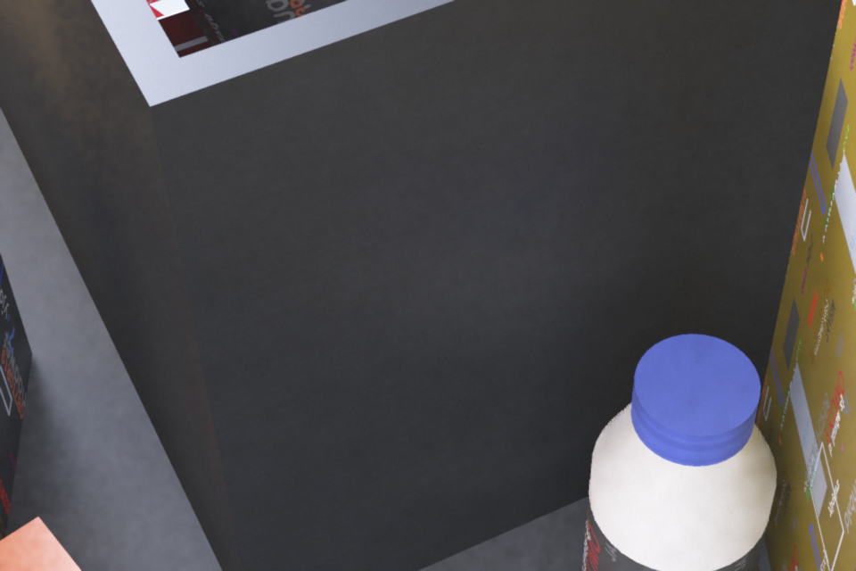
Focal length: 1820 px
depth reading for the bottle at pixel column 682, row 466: 0.439 meters
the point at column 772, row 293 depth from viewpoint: 0.522 meters
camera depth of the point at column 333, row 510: 0.498 meters
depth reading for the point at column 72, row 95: 0.464 meters
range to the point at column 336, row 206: 0.407 meters
